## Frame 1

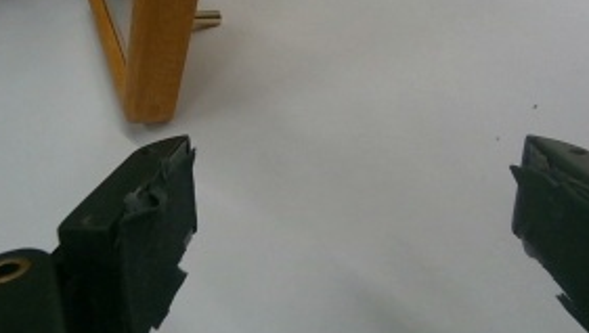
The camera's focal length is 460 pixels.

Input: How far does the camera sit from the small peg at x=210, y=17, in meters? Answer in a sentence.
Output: The small peg at x=210, y=17 lies at roughly 0.250 m from the camera.
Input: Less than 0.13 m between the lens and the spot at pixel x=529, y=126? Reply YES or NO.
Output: NO.
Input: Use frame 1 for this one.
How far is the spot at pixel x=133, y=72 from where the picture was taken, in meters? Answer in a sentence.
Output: The range from the camera to the spot at pixel x=133, y=72 is 0.186 m.
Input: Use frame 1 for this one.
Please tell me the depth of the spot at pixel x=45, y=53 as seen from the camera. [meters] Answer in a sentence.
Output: The distance from the camera to the spot at pixel x=45, y=53 is 0.253 m.
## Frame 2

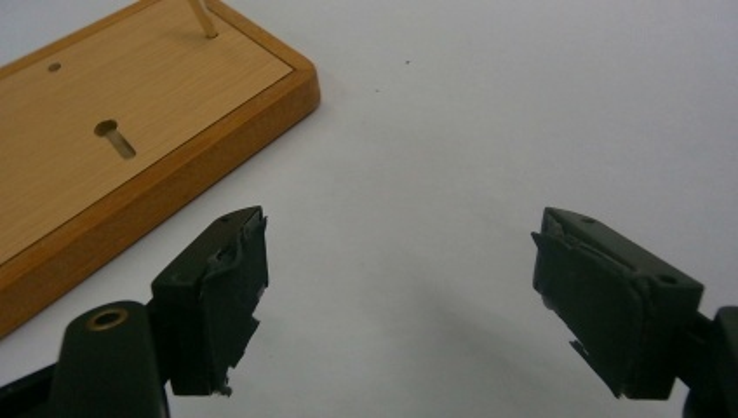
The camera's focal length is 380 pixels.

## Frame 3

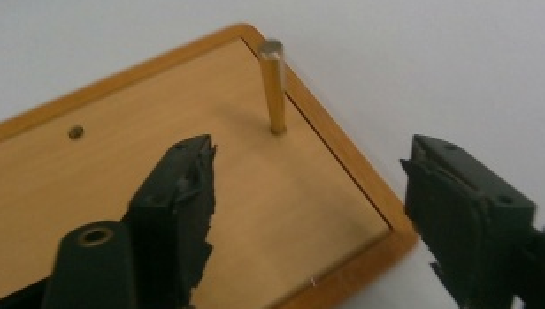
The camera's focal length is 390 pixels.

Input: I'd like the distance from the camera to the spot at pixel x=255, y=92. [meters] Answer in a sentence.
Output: The range from the camera to the spot at pixel x=255, y=92 is 0.176 m.
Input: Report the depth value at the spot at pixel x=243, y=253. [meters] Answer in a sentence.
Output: As far as I can tell, the spot at pixel x=243, y=253 is 0.142 m from the camera.
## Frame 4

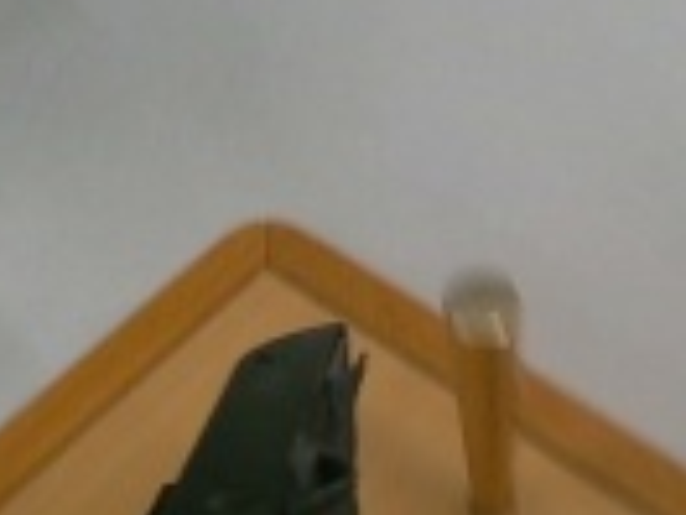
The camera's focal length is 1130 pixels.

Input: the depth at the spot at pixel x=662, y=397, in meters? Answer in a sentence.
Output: The spot at pixel x=662, y=397 has a depth from the camera of 0.174 m.
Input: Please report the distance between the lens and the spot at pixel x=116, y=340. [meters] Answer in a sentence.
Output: The distance between the camera and the spot at pixel x=116, y=340 comes out to 0.188 m.
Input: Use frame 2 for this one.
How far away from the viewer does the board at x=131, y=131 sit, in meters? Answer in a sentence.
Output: The camera sees the board at x=131, y=131 at a depth of 0.163 m.
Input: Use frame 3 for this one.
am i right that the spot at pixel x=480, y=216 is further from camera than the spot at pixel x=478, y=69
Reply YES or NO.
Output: NO.
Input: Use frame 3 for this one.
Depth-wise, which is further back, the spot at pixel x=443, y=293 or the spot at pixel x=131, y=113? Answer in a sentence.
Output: Depth comparison of the spot at pixel x=443, y=293 and the spot at pixel x=131, y=113: the farther is the spot at pixel x=131, y=113.
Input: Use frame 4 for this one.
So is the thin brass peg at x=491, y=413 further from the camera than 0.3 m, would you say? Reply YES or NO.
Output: NO.
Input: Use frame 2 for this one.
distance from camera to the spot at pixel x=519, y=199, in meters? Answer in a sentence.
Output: From the lens, the spot at pixel x=519, y=199 is about 0.160 m away.
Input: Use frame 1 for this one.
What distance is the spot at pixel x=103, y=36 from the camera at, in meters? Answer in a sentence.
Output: In camera coordinates, the spot at pixel x=103, y=36 has a depth of 0.232 m.
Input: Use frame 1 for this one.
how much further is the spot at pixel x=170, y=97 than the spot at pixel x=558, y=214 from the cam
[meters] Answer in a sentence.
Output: The camera's distance to the spot at pixel x=170, y=97 is greater than its distance to the spot at pixel x=558, y=214 by 0.119 m.
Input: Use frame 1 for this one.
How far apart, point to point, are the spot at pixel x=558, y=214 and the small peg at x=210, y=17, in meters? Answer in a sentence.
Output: The spot at pixel x=558, y=214 and the small peg at x=210, y=17 are 0.214 m apart.
